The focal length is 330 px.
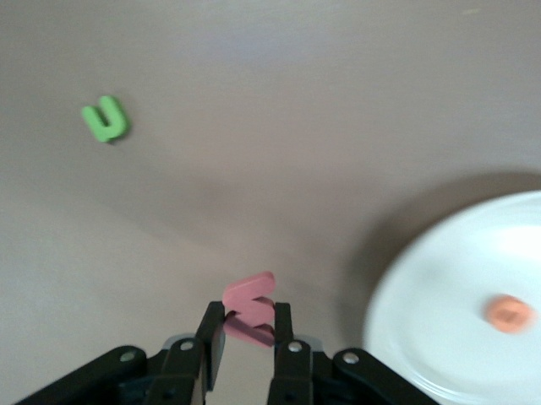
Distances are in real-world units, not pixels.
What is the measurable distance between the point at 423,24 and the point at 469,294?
17.6cm

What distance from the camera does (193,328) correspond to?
259 millimetres

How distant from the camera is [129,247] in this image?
241 mm

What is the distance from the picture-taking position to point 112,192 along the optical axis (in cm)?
22.8

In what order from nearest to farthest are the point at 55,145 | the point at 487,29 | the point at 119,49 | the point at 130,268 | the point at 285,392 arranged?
the point at 285,392 < the point at 487,29 < the point at 119,49 < the point at 55,145 < the point at 130,268

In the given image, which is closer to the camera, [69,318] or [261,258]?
[261,258]

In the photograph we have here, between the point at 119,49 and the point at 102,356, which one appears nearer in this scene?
the point at 102,356

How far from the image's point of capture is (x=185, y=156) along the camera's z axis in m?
0.215

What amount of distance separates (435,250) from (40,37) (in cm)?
28.3

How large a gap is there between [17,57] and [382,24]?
0.224 meters

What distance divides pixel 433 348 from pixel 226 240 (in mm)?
172

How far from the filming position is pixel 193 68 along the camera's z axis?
0.198 metres

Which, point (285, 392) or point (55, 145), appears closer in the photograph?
point (285, 392)

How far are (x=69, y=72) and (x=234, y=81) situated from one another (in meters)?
0.106

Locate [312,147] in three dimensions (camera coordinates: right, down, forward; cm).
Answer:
(2.5, -3.6, 20.6)

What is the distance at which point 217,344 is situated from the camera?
5.55 inches

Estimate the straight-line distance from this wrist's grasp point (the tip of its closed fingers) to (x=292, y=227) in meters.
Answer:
0.078

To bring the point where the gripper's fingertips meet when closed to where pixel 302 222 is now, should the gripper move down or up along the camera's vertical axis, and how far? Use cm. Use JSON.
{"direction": "up", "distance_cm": 4.7}

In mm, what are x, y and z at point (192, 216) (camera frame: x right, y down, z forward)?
(-56, 9, 229)

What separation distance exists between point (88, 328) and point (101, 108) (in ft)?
0.595

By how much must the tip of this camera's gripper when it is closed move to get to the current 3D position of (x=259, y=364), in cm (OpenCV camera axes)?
(0.1, 7.1, 10.1)

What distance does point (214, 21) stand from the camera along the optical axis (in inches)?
7.42

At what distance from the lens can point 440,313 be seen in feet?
0.755

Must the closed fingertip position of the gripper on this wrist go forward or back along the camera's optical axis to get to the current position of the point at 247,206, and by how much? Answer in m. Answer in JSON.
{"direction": "forward", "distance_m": 0.059}

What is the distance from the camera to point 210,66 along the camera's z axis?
0.196m

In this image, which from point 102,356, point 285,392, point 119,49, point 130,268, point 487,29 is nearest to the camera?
point 285,392

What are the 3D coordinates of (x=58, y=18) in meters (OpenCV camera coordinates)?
(-0.129, -0.112, 0.195)
